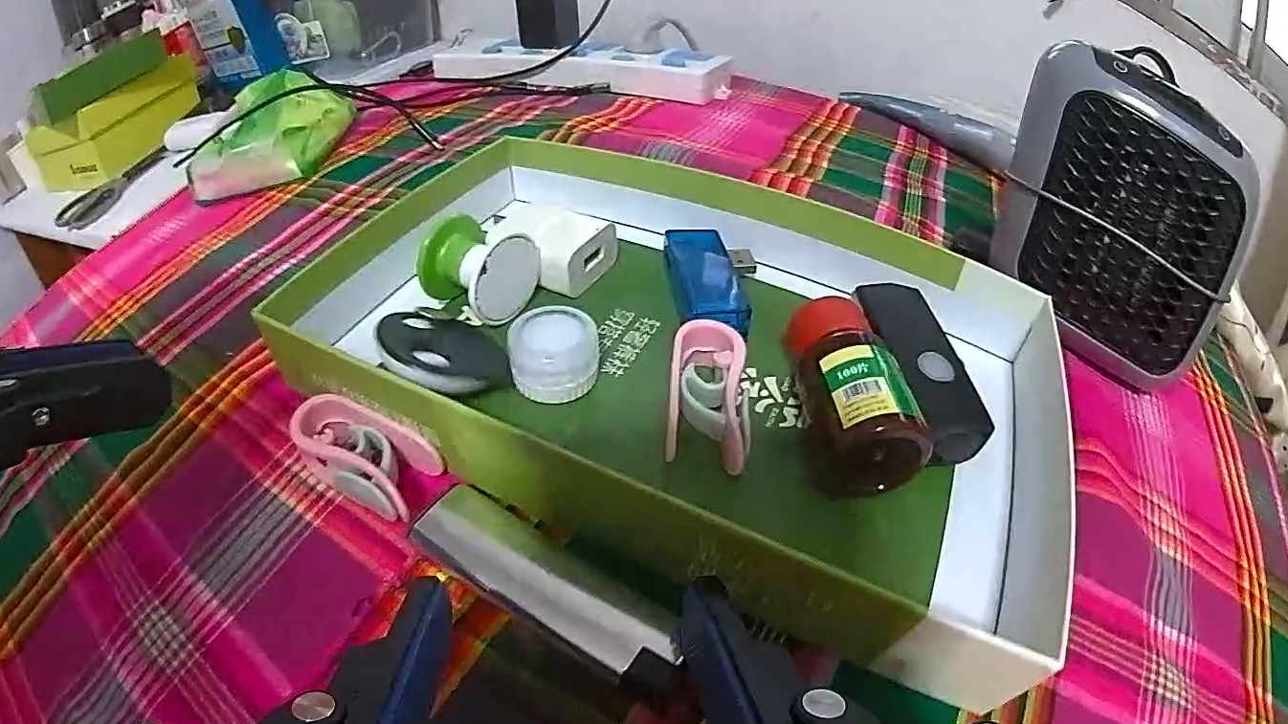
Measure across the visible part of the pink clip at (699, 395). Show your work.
Real size ≈ 2.1 cm
Edges: (669, 394), (745, 399)
Apparent size = √((745 - 669)² + (399 - 394)²) = 76 px
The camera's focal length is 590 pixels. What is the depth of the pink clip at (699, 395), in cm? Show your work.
Depth = focal length × real size / apparent size = 590 × 2.1 / 76 = 16.3 cm
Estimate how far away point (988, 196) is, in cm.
28.0
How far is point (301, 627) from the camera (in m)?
0.14
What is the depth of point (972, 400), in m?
0.14
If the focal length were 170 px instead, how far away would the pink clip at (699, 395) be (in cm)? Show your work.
Depth = focal length × real size / apparent size = 170 × 2.1 / 76 = 4.7 cm
